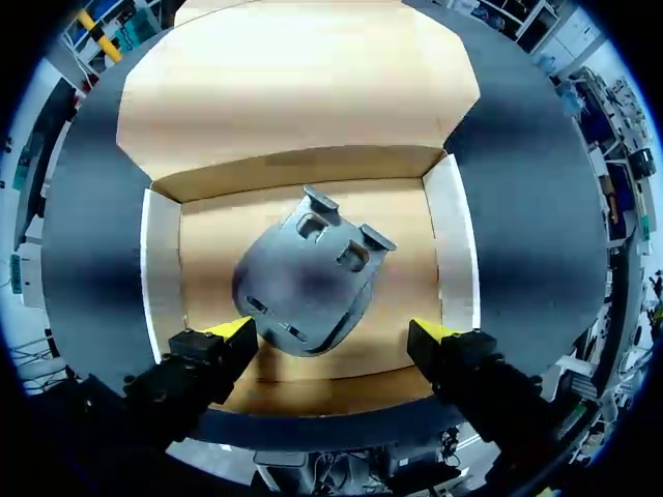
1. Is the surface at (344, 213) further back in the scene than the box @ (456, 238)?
Yes.
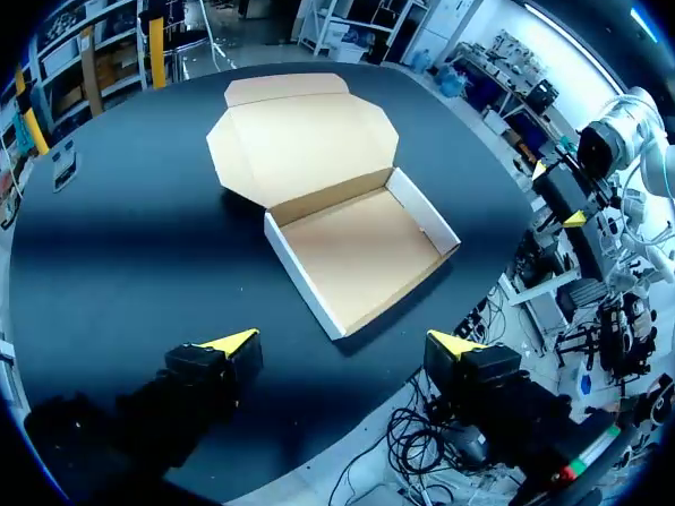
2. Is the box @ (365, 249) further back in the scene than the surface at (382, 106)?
No.
